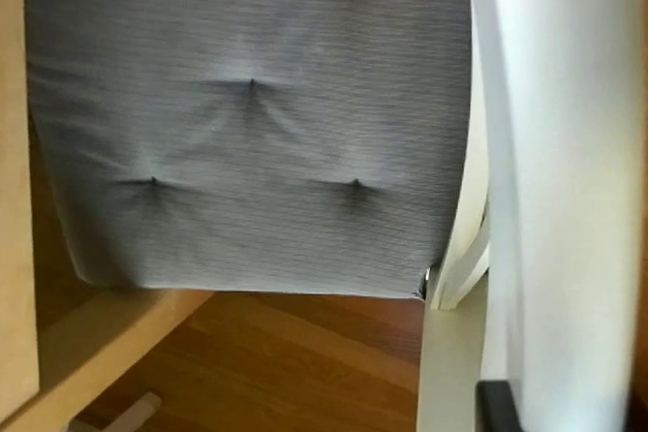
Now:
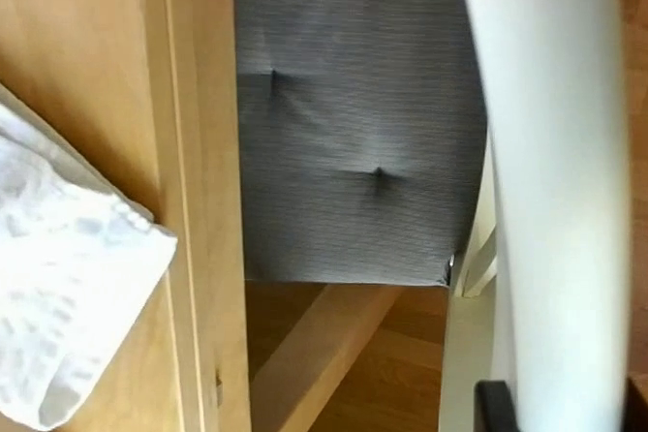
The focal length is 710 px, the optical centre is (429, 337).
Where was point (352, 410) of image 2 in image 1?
[213, 377]
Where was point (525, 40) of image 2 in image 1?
moved
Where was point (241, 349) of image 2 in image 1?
[25, 275]
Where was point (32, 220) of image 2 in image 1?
out of view
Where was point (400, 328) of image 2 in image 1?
[268, 300]
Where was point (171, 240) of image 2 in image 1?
out of view
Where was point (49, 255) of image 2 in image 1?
out of view
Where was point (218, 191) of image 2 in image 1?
out of view
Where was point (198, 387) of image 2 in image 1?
out of view
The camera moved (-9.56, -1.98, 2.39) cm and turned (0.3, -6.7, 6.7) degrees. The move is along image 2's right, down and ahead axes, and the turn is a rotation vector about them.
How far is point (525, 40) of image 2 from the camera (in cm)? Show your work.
In image 1: it moved, so can't triangulate
Estimated depth ≈ 11.2 cm
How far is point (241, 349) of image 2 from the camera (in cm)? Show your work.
In image 1: (25, 275)
Lens distortion: small
Corrected for the turn = (25, 275) rotated by (-0.3, 6.7, -6.7) degrees = (125, 322)
Shift in x = 125 - 241 = -116 px
Pixels from centre = 125 - 429 = -304 px
Depth = (focal length * move right - pixels from centre * move ahead) / shift = (710 * (-9.56) - (-304) * 2.39) / (-116) = (-6787.6 - (-726.56)) / (-116) = -6061.04 / (-116) = 52.3 cm
